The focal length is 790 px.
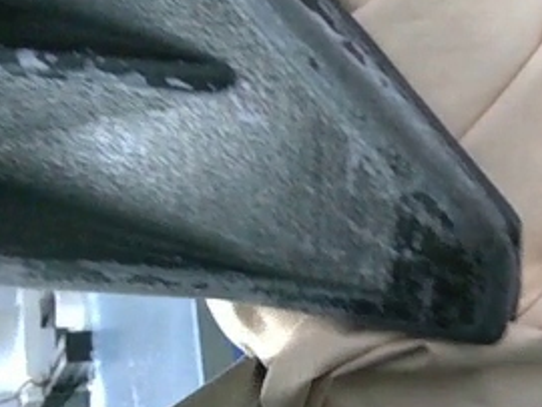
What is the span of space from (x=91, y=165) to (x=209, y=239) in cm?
1.8

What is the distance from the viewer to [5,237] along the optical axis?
0.350ft

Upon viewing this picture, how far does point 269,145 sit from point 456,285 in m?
0.028

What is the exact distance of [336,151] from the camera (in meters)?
0.094

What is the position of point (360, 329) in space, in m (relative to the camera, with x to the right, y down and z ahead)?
(0.012, 0.016, 0.102)

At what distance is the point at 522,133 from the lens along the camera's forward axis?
0.333 ft

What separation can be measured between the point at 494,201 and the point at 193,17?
0.135 feet

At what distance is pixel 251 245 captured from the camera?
102 mm

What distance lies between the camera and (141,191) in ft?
0.349

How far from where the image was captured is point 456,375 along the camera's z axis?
0.337 feet

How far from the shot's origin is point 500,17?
0.101m

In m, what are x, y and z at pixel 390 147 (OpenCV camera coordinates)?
(0.014, -0.006, 0.090)

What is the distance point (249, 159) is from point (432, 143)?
0.076 feet

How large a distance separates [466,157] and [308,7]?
0.025 meters

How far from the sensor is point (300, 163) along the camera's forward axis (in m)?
0.097

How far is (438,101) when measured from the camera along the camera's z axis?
0.332 feet

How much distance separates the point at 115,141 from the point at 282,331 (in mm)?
34

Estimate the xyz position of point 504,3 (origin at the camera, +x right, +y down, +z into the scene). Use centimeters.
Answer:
(3.1, -2.7, 10.1)
